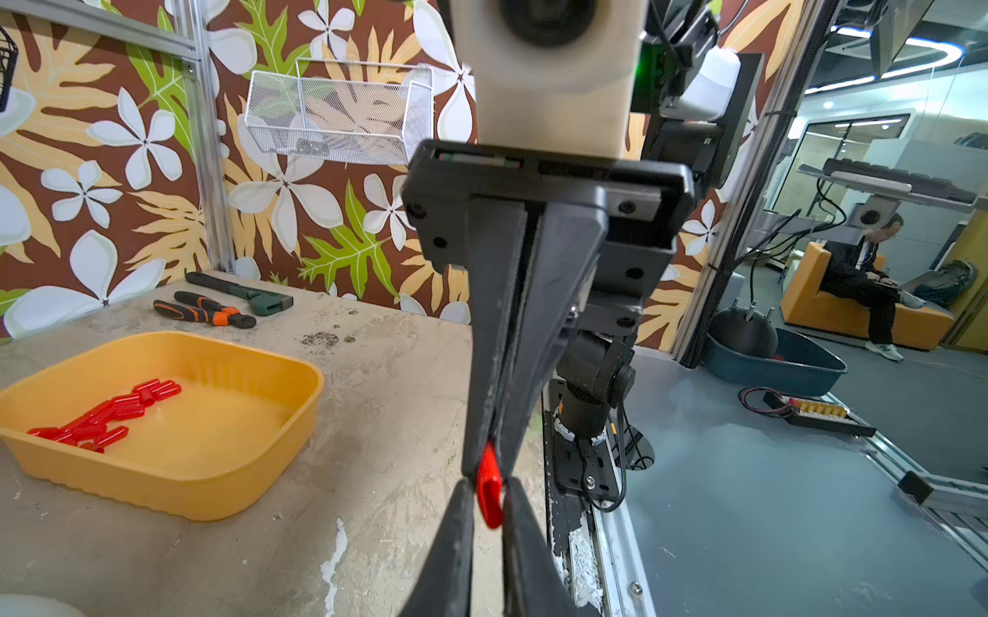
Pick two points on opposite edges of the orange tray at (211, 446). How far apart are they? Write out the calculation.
Actual size ≈ 19.1 cm
Opposite edges: (133, 504), (176, 331)
Apparent size = √((176 - 133)² + (504 - 331)²) = 178 px
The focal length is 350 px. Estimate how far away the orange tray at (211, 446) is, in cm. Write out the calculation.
Depth = focal length · actual size / apparent size = 350 · 19.1 / 178 = 37.6 cm
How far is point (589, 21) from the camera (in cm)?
7.2
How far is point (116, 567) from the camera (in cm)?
26.2
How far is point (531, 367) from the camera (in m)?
0.100
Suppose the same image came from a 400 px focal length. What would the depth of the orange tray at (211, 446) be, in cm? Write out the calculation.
Depth = focal length · actual size / apparent size = 400 · 19.1 / 178 = 42.9 cm
